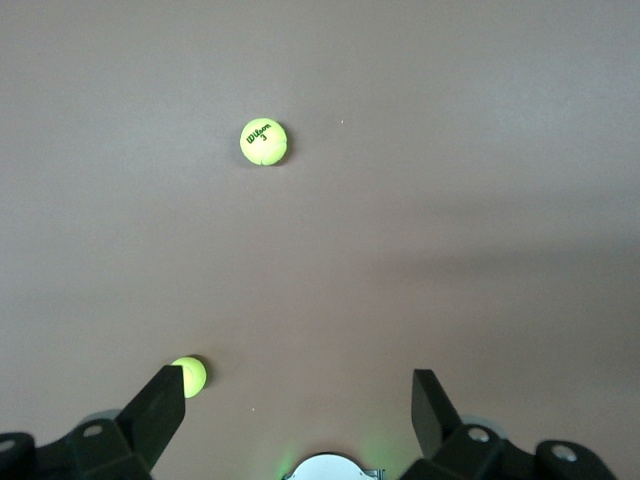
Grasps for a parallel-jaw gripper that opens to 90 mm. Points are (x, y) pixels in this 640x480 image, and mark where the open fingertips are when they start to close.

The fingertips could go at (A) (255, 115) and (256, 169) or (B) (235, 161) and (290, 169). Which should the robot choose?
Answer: A

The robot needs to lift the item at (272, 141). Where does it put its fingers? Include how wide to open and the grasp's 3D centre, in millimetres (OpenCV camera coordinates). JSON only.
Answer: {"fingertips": [[259, 171], [271, 113]], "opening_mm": 88, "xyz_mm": [-88, -155, 590]}

